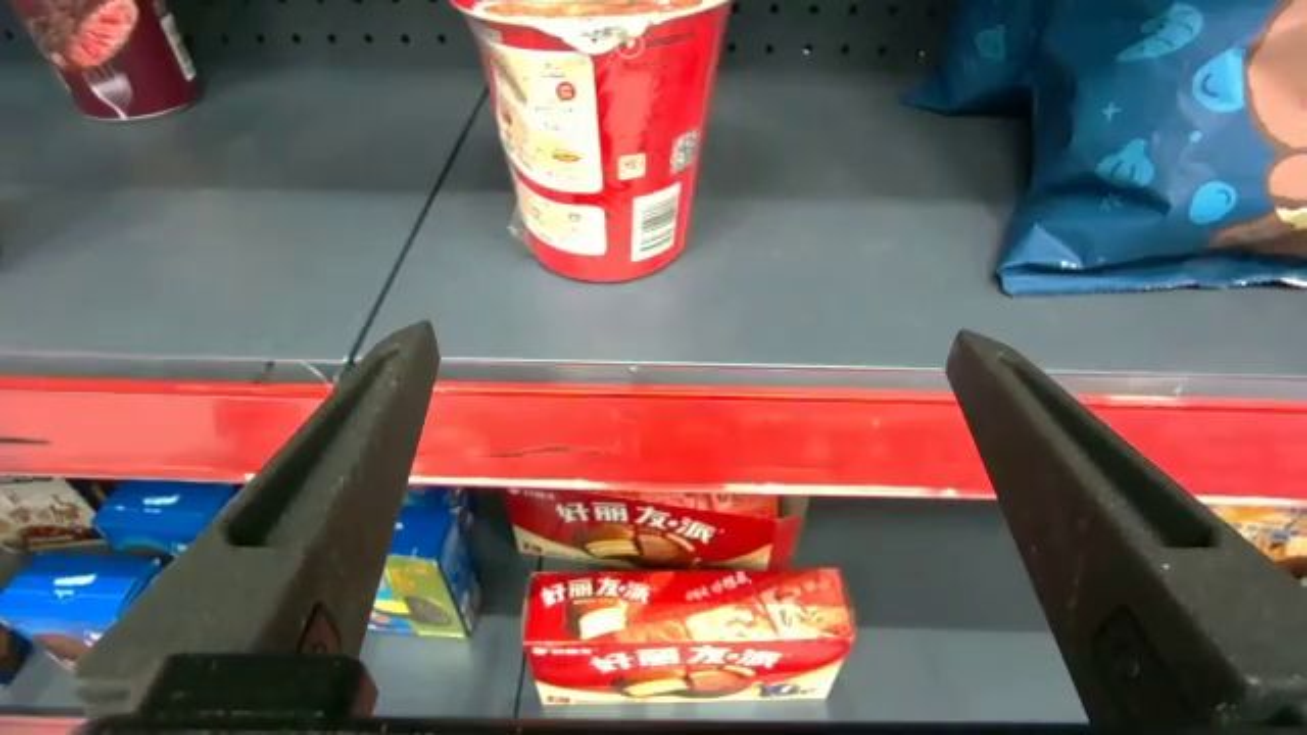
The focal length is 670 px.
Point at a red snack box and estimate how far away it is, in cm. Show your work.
Location: (638, 635)
Opposite edges: (525, 639), (854, 633)
Apparent span = sqrt((854 - 525)^2 + (639 - 633)^2) = 329 px
Real span: about 23.1 cm
Depth = focal length * real span / apparent span = 670 * 23.1 / 329 = 47.0 cm
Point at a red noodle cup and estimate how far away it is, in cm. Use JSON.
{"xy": [601, 68], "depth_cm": 20.6}
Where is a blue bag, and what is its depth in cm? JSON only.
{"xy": [1165, 205], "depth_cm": 23.9}
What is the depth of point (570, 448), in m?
0.24
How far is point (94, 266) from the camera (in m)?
0.29
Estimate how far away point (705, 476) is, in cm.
24.0
